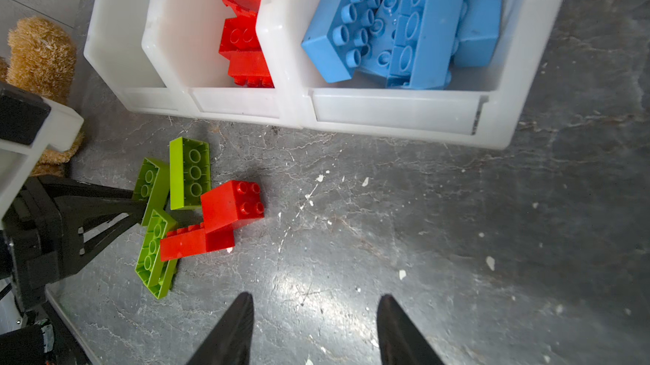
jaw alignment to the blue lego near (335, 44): 0.7 cm to the right / 8.1 cm up.
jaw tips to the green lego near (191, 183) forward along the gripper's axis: 14.3 cm.
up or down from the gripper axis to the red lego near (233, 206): Down.
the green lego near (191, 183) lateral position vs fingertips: 12.5 cm to the left.
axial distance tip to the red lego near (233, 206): 9.8 cm.
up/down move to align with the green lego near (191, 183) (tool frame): 3.5 cm down.
